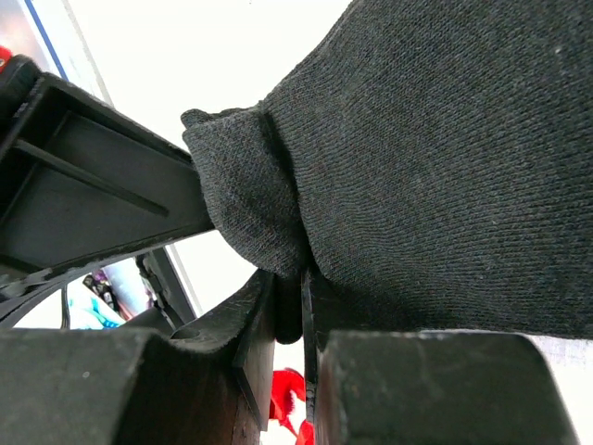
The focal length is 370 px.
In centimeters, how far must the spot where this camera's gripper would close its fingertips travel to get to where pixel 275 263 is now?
2.1

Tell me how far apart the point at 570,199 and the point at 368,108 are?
5.1cm

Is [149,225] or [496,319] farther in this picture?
[149,225]

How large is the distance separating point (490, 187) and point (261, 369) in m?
0.064

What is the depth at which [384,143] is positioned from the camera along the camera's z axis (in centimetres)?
9.9

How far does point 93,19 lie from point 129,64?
0.139ft

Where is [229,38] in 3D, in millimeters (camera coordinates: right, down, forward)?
(-26, -64, 127)

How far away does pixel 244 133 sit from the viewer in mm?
119

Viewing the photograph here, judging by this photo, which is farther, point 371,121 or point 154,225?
point 154,225

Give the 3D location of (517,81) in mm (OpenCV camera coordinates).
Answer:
(42, -28, 71)

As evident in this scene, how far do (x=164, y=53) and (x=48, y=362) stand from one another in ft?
0.543

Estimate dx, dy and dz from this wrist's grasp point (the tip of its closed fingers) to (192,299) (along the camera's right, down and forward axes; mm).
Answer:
(-94, 52, 173)

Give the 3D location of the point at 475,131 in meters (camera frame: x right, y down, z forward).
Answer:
(0.038, -0.020, 0.081)

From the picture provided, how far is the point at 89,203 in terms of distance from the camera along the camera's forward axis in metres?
0.123

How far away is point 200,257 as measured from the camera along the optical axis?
0.834ft

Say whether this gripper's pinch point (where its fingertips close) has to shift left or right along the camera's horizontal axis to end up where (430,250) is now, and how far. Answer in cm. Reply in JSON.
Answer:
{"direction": "right", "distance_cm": 4.0}

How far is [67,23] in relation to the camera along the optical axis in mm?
237

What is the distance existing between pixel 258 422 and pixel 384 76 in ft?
0.272

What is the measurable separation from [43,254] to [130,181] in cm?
3.6

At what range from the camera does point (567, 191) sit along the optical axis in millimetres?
72

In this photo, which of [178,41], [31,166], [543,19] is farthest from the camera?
[178,41]

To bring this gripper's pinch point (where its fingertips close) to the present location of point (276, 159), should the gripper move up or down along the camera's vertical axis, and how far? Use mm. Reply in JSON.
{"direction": "up", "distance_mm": 39}

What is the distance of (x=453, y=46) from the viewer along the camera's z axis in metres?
0.077

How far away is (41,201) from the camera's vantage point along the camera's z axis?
0.390 ft

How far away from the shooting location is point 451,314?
0.107 metres

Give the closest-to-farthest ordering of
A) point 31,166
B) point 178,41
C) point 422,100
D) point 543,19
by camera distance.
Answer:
point 543,19
point 422,100
point 31,166
point 178,41
